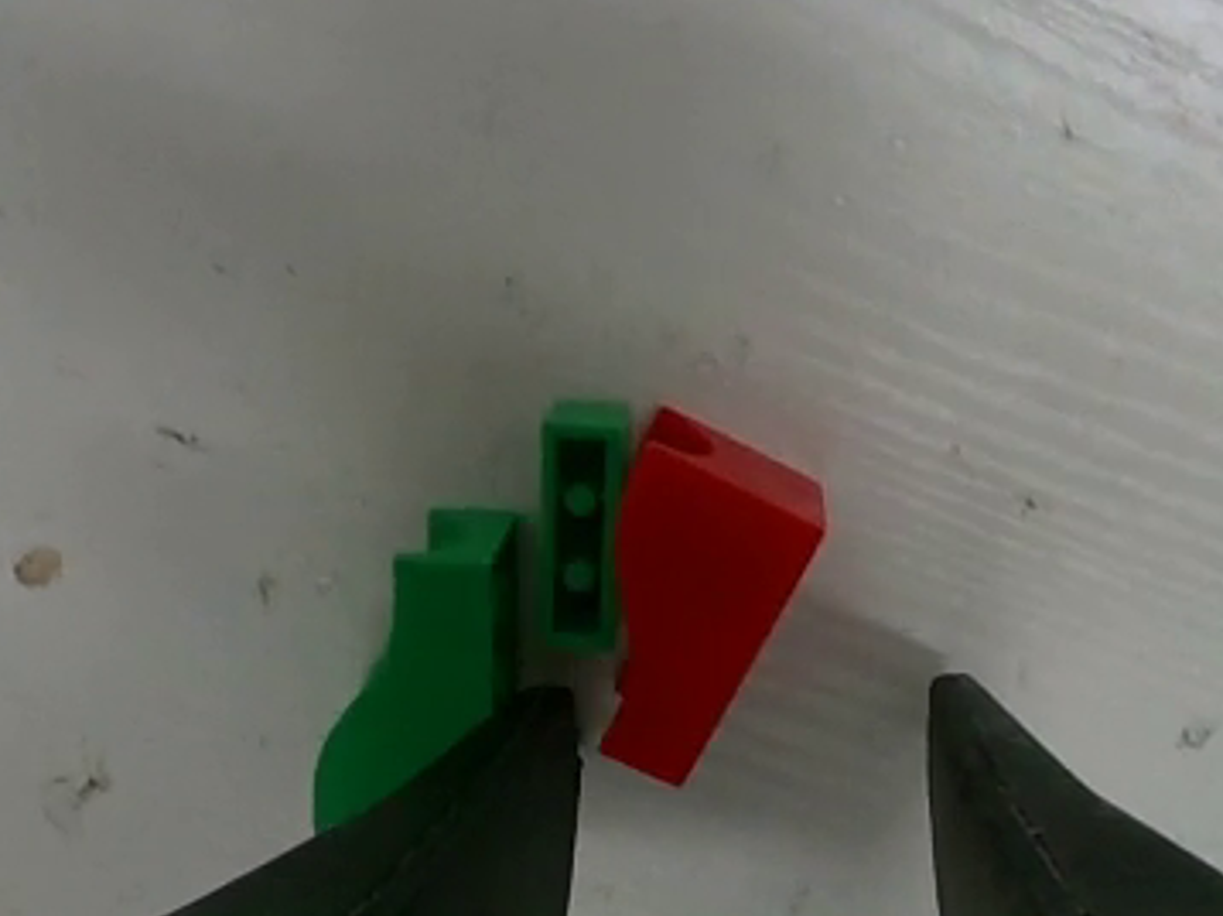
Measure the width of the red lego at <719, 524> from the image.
The breadth of the red lego at <719, 524> is about 1.6 cm.
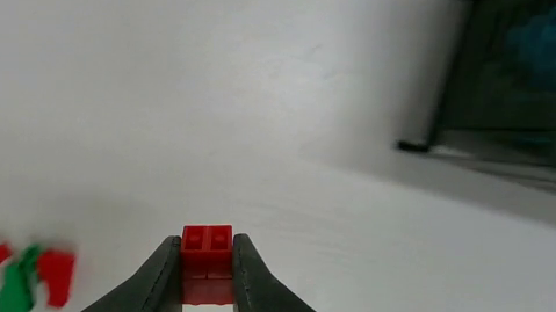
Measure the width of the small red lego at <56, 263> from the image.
The breadth of the small red lego at <56, 263> is about 1.9 cm.
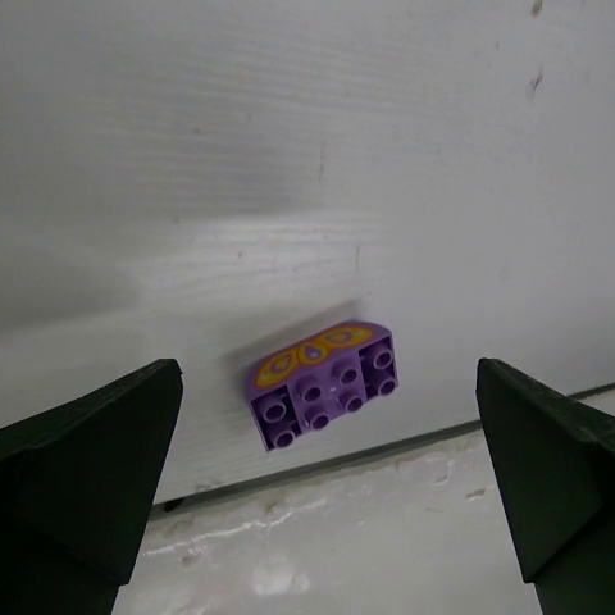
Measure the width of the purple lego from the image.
The breadth of the purple lego is about 3.4 cm.
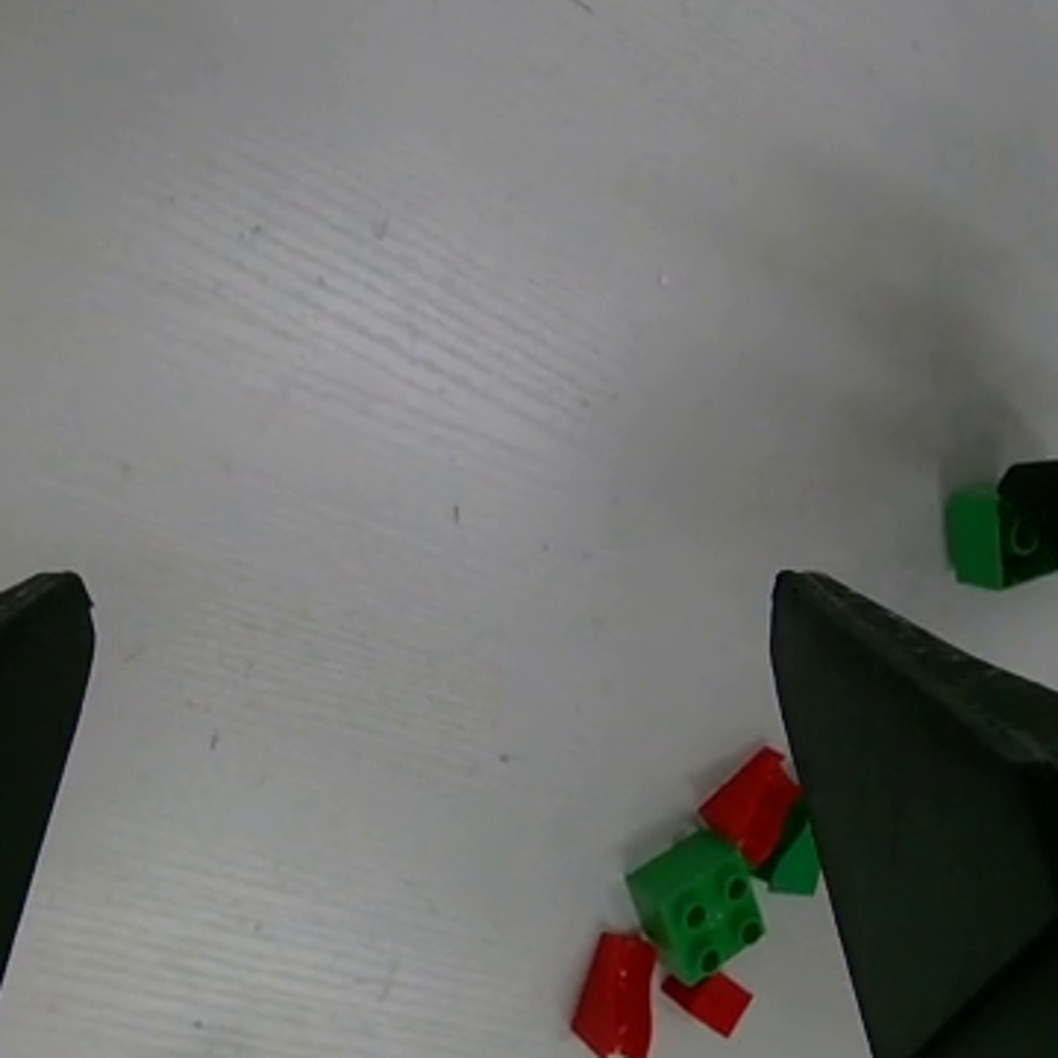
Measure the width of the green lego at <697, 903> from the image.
The breadth of the green lego at <697, 903> is about 3.5 cm.
